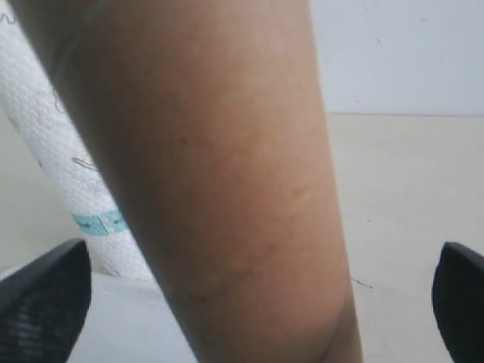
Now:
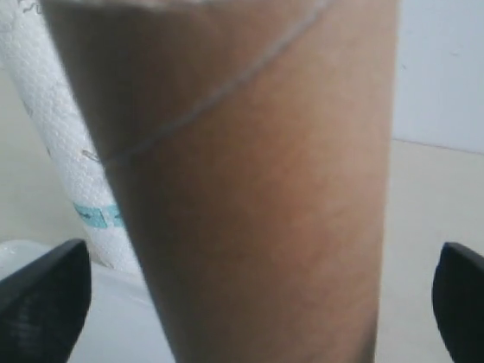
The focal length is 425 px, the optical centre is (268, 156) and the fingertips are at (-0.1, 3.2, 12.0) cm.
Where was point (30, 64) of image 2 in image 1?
[9, 76]
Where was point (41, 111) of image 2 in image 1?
[27, 125]
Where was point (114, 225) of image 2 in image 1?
[115, 230]
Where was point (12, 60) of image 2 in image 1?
out of view
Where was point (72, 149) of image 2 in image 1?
[62, 158]
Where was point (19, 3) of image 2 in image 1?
out of view
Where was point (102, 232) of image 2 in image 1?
[104, 239]
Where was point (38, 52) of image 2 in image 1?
[15, 63]
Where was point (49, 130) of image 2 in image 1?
[37, 142]
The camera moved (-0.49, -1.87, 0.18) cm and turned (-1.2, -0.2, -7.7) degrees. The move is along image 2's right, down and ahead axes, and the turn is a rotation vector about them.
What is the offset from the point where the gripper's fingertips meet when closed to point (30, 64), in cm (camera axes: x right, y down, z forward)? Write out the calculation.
Match in image 1: (9, 76)
Lens distortion: small
Corrected for the turn = (9, 76) rotated by (1.2, 0.2, 7.7) degrees = (23, 33)
Disparity in y = 33 - 64 = -31 px
Pixels from centre = 33 - 156 = -123 px
Depth = (focal length * move down - pixels from centre * move ahead) / disparity = (425 * (-1.87) - (-123) * 0.18) / (-31) = (-794.75 - (-22.14)) / (-31) = -772.61 / (-31) = 24.9 cm
Right of the camera = (x - centre x) * depth / focal length = (30 - 268) * 24.9 / 425 = -13.9 cm
Down from the camera = (y - centre y) * depth / focal length = (64 - 156) * 24.9 / 425 = -5.4 cm
From the fingertips = (right, down, depth) - fingertips = (-13.9, -5.4, 24.9) - (-0.1, 3.2, 12.0) = (-13.8, -8.6, 12.9) cm
Between the fingers? no
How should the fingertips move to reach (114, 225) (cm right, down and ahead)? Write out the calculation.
Match in image 1: (115, 230)
Lens distortion: small
Corrected for the turn = (115, 230) rotated by (1.2, 0.2, 7.7) degrees = (109, 200)
Disparity in y = 200 - 225 = -25 px
Pixels from centre = 200 - 156 = 44 px
Depth = (focal length * move down - pixels from centre * move ahead) / disparity = (425 * (-1.87) - 44 * 0.18) / (-25) = (-794.75 - 7.92) / (-25) = -802.67 / (-25) = 32.1 cm
Right of the camera ≈ -11.5 cm
Down from the camera ≈ 5.1 cm
From the fingertips = (right, down, depth) - fingertips = (-11.5, 5.1, 32.1) - (-0.1, 3.2, 12.0) = (-11.4, 1.9, 20.1) cm
Between the fingers? no
